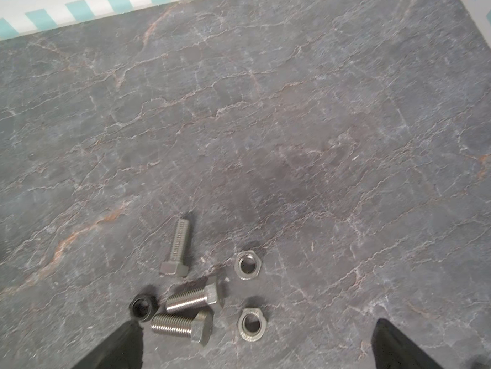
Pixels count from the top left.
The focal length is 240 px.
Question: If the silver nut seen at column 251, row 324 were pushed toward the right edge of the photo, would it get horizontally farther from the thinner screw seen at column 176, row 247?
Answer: yes

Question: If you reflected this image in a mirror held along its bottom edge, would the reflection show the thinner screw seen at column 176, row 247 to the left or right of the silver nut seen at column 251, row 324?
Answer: left

